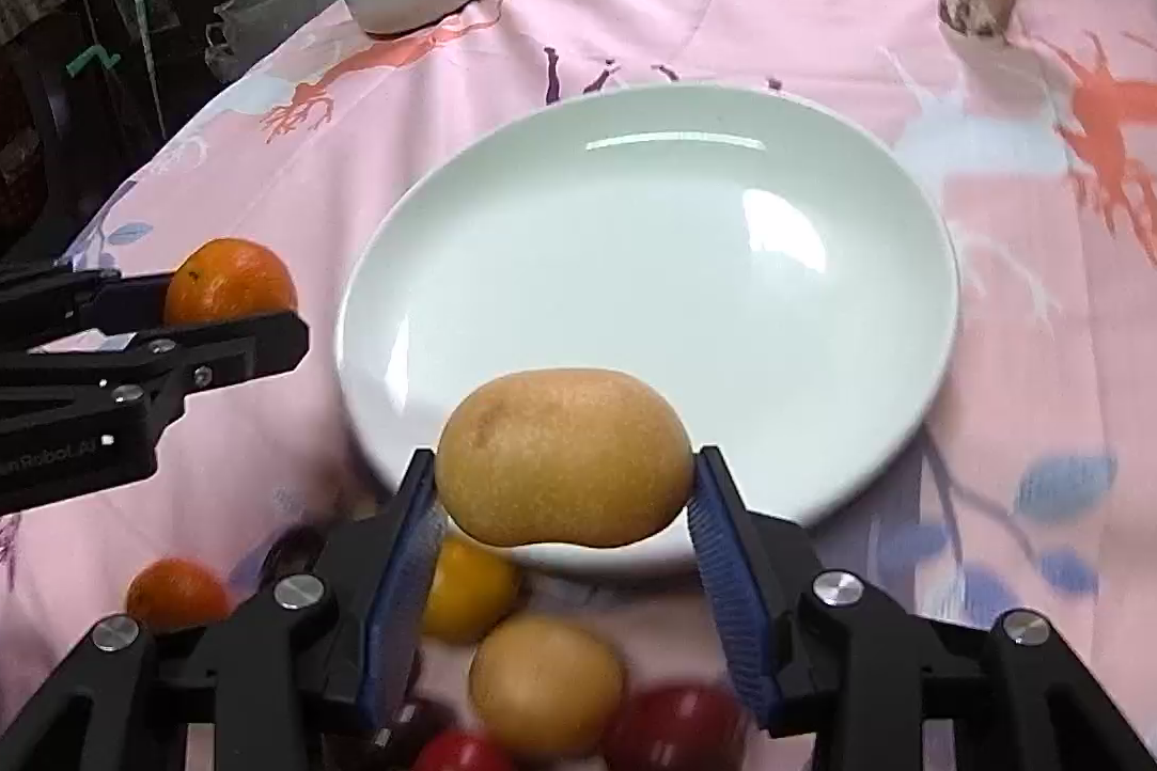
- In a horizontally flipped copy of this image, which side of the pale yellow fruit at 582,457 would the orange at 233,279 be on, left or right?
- Right.
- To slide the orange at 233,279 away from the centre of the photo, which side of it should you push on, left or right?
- Right.
